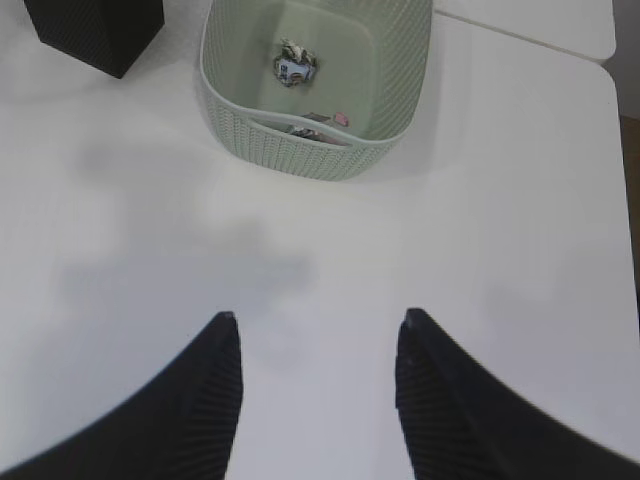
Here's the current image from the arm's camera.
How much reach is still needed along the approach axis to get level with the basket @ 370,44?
38.9 cm in the pointing direction.
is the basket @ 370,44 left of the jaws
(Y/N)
N
